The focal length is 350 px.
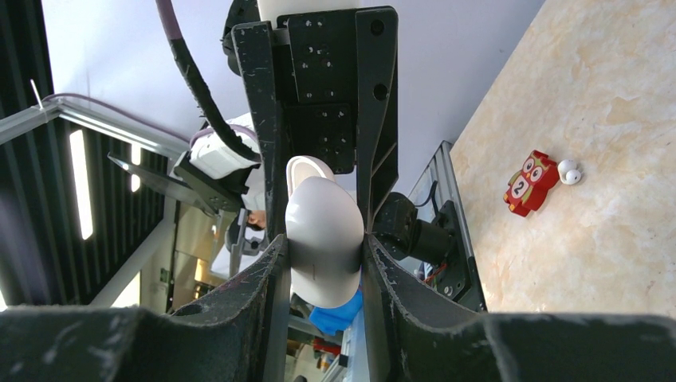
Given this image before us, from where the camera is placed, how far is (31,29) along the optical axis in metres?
1.909

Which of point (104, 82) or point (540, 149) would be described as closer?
point (540, 149)

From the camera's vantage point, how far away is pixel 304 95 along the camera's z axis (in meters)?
0.205

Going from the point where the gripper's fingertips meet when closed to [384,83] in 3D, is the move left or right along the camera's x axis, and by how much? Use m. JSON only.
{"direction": "right", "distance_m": 0.028}

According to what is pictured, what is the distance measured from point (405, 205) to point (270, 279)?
437 mm

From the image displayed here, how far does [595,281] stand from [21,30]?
2697 millimetres

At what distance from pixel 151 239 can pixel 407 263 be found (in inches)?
175.32

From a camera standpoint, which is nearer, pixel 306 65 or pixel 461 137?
pixel 306 65

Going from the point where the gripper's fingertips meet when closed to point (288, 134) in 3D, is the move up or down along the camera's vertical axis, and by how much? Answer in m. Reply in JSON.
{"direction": "up", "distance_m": 0.057}

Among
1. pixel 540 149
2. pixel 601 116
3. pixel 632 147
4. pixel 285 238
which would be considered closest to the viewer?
pixel 285 238

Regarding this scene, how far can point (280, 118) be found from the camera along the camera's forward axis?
191 millimetres

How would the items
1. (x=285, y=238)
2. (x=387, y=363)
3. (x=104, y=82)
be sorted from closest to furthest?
(x=387, y=363), (x=285, y=238), (x=104, y=82)

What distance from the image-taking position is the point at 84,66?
31.59 inches

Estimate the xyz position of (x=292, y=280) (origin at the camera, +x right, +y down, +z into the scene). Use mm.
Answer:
(-18, 35, 140)

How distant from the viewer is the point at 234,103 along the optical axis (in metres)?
0.799

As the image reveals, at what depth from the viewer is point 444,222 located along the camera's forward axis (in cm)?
60.3

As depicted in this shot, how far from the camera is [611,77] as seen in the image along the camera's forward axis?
0.352m

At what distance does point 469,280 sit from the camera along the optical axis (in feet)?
1.540

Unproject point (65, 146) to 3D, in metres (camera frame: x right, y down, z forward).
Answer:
(-1.987, -0.346, 2.485)

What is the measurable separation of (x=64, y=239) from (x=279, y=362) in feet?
11.776

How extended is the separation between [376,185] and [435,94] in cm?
57.8

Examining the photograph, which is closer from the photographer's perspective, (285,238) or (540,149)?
(285,238)

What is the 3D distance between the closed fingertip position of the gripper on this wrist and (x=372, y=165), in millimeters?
59

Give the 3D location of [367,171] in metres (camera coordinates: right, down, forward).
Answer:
(0.015, -0.011, 0.176)

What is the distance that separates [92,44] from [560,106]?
3.041 ft

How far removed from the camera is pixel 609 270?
27.8cm

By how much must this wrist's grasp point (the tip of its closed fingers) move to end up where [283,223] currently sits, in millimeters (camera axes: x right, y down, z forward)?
(-25, -5, 34)
